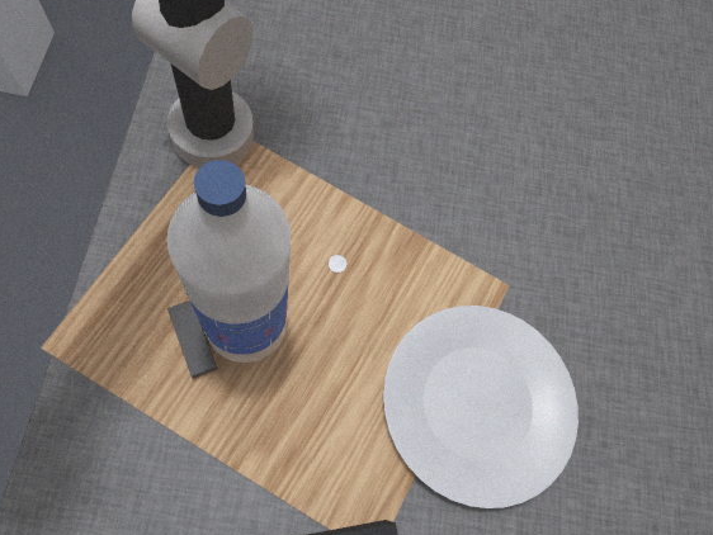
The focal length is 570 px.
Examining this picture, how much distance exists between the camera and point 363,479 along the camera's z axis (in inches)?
22.96

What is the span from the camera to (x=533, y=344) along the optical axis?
2.120 feet

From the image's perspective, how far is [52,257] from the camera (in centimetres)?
149.5

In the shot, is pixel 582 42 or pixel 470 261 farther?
pixel 582 42

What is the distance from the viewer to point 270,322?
19.93 inches

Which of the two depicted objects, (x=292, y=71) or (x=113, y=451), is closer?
(x=113, y=451)

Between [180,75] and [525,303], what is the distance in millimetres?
455

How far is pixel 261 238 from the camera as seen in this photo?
0.382 meters

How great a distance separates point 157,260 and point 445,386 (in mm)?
349

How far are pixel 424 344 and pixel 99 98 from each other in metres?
1.469

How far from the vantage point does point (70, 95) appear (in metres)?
1.677

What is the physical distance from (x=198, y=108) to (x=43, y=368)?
1076 millimetres

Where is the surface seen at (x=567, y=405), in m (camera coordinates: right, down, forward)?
(0.229, 0.149, 0.625)

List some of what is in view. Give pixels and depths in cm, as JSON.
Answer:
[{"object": "block", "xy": [192, 340], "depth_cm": 59.6}, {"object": "plate", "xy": [481, 407], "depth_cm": 62.2}, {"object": "bottle", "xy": [234, 261], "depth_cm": 37.8}]

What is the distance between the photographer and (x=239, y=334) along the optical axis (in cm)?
49.7

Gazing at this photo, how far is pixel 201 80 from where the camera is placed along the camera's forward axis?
1.739 ft

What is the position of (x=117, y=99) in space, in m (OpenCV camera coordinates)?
(-0.711, -0.500, 1.693)
